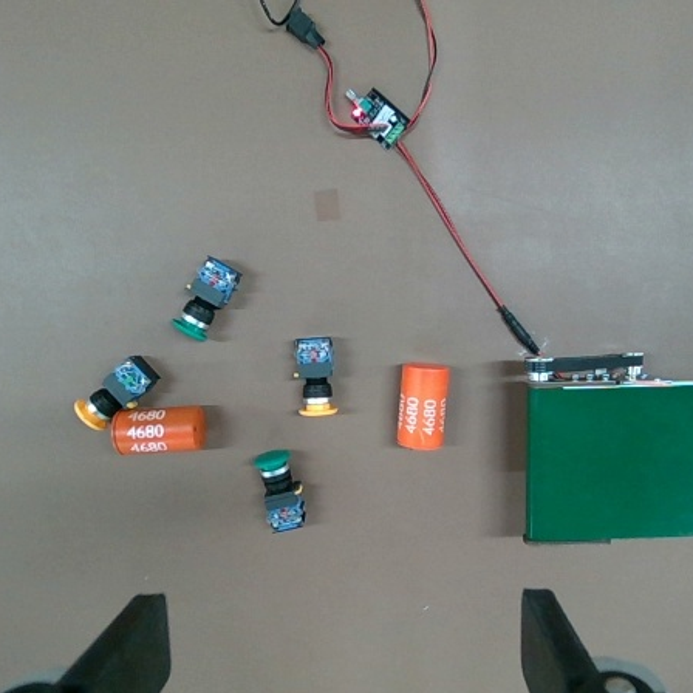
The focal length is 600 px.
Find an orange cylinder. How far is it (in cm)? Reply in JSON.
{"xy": [424, 385], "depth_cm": 57.6}
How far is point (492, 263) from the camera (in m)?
0.605
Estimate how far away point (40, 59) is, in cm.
57.0
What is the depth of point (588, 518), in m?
0.570
